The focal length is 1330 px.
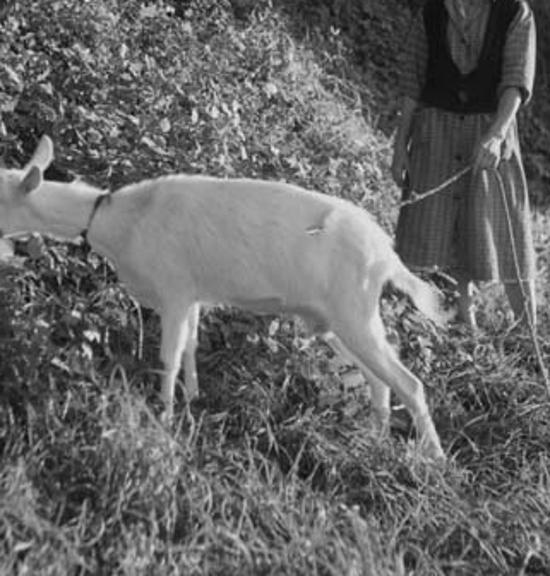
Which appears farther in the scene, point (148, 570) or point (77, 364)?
point (77, 364)

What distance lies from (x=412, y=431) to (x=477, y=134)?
1.34 m

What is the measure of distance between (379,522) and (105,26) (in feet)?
9.14

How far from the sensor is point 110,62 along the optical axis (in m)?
5.88

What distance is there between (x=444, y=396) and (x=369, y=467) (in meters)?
0.75

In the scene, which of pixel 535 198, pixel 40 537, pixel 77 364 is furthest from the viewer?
pixel 535 198

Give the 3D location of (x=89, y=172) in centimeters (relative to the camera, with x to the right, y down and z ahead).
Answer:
(-77, -48, 546)

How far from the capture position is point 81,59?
581cm

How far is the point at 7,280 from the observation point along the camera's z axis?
4.92 meters

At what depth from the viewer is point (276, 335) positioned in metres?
5.31

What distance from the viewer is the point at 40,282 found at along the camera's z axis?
5163 mm

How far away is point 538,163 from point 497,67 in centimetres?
339

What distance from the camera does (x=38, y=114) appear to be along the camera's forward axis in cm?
561

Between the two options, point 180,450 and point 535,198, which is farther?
point 535,198

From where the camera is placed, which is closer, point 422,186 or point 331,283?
point 331,283

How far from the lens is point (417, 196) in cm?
558

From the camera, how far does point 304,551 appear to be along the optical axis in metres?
4.07

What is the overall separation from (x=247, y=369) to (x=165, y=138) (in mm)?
1110

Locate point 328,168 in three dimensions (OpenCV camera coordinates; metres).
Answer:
(0.25, -0.56, 6.19)

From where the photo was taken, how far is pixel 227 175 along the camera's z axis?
559cm

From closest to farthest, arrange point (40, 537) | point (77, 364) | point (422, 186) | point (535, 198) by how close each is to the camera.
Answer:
point (40, 537) < point (77, 364) < point (422, 186) < point (535, 198)

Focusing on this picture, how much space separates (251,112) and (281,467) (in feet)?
6.60

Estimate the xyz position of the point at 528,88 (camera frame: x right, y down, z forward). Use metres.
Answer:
(1.05, -0.82, 5.45)
